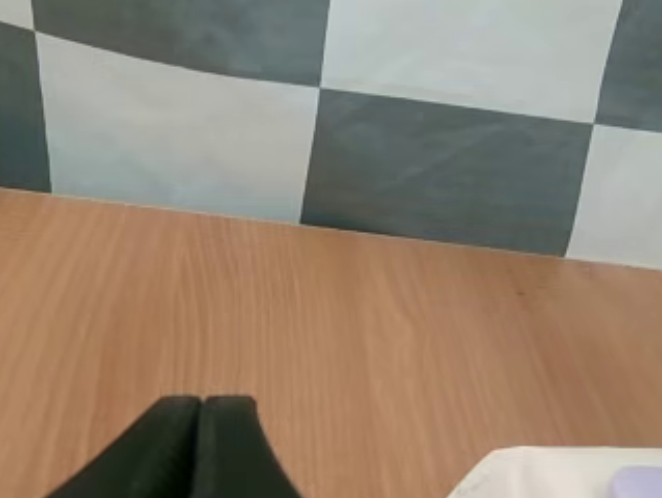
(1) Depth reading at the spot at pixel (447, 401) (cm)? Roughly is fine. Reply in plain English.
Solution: Somewhere near 35 centimetres.
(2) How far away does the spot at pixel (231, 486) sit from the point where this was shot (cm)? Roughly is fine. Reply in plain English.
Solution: I'd estimate 10 centimetres.
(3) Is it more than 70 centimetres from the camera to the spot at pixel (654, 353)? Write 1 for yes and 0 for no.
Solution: 0
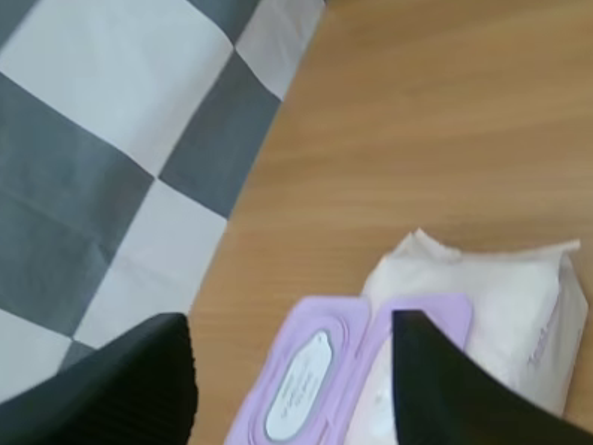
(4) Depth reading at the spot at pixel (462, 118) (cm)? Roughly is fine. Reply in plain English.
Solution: Somewhere near 46 centimetres.
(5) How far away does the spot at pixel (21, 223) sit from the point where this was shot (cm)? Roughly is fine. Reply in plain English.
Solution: I'd estimate 47 centimetres.
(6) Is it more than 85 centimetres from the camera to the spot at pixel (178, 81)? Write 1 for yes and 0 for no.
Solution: 0
